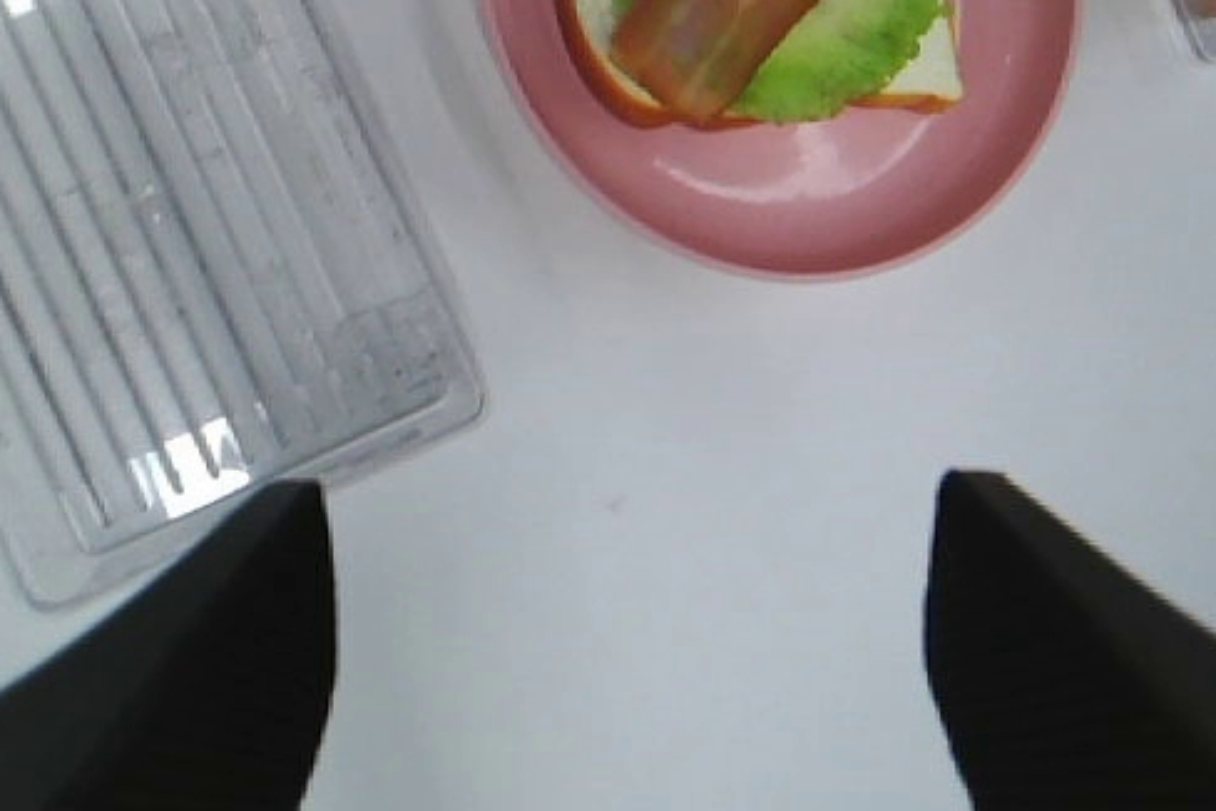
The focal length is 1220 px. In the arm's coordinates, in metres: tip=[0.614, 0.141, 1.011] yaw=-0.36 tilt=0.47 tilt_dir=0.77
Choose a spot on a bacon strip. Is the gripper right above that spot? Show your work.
Bacon strip: at (695, 38)
Going straight down, the gripper lands at: (421, 385)
Error right in the picture ≈ 0.080 m
Error up in the picture ≈ 0.110 m
Picture right, in the arm's axes = (cos(yaw), sin(yaw)) = (cos(-0.36), sin(-0.36)) = (0.936, -0.352)
Picture up, in the arm's axes = (-sin(yaw), cos(yaw)) = (0.352, 0.936)
Move = error right * picture right + error up * picture up = 0.080 * (0.936, -0.352) + 0.110 * (0.352, 0.936) = (0.114, 0.075) m
Goal = tip + move = (0.614, 0.141) + (0.114, 0.075) = (0.728, 0.216) m
Distance to move = sqrt(0.114^2 + 0.075^2) = 0.136 m
Lined up (within 0.02 m)? 0.136 >= 0.02, so no
